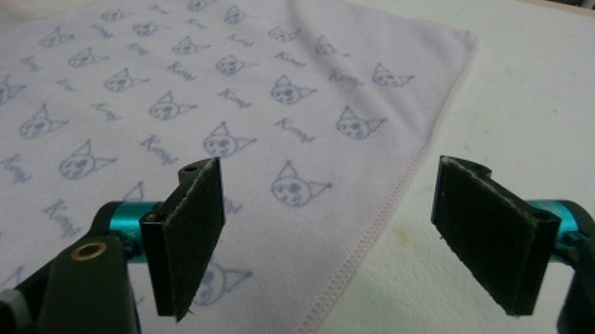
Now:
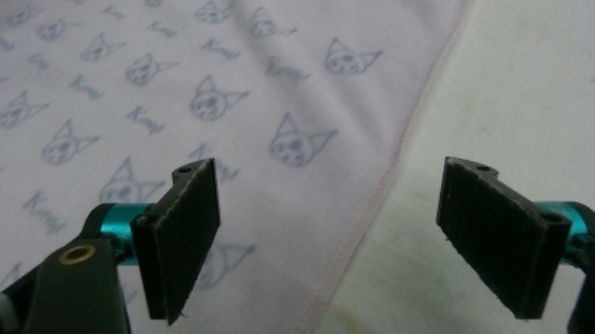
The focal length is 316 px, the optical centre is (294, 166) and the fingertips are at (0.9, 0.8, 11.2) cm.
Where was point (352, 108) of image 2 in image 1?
[395, 107]
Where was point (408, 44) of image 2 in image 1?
[432, 74]
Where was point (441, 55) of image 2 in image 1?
[455, 84]
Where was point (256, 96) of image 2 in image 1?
[322, 93]
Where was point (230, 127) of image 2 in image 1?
[304, 110]
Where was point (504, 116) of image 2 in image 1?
[499, 125]
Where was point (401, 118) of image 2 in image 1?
[430, 117]
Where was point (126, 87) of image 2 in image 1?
[217, 74]
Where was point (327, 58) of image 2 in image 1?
[374, 75]
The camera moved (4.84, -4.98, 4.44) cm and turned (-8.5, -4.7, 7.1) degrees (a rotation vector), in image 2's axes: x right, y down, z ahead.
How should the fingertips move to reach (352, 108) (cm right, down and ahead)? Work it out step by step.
Match in image 1: (395, 107)
Lens distortion: small
Corrected for the turn = (395, 107) rotated by (8.5, 4.7, -7.1) degrees = (418, 39)
Shift in y = 39 − 108 = -69 px
Pixels from centre = 39 − 166 = -127 px
Depth = (focal length × move down − pixels from centre × move ahead) / shift = (316 × (-4.98) − (-127) × 4.44) / (-69) = (-1573.68 − (-563.88)) / (-69) = -1009.8 / (-69) = 14.6 cm
Right of the camera = (x − centre x) × depth / focal length = (352 − 294) × 14.6 / 316 = 2.7 cm
Down from the camera = (y − centre y) × depth / focal length = (108 − 166) × 14.6 / 316 = -2.7 cm
Offset = (right, down, depth) − fingertips = (2.7, -2.7, 14.6) − (0.9, 0.8, 11.2) = (1.8, -3.5, 3.4) cm
If I closed now, would that point be between the fingertips? no
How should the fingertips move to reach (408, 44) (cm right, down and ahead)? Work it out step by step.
Match in image 1: (432, 74)
Lens distortion: small
Corrected for the turn = (432, 74) rotated by (8.5, 4.7, -7.1) degrees = (457, -5)
Shift in x = 457 − 408 = 49 px
Pixels from centre = 457 − 294 = 163 px
Depth = (focal length × move right − pixels from centre × move ahead) / shift = (316 × 4.84 − 163 × 4.44) / 49 = (1529.44 − 723.72) / 49 = 805.72 / 49 = 16.4 cm
Right of the camera = (x − centre x) × depth / focal length = (408 − 294) × 16.4 / 316 = 5.9 cm
Down from the camera = (y − centre y) × depth / focal length = (44 − 166) × 16.4 / 316 = -6.3 cm
Offset = (right, down, depth) − fingertips = (5.9, -6.3, 16.4) − (0.9, 0.8, 11.2) = (5.0, -7.1, 5.2) cm
If I closed now, would that point be between the fingertips? no
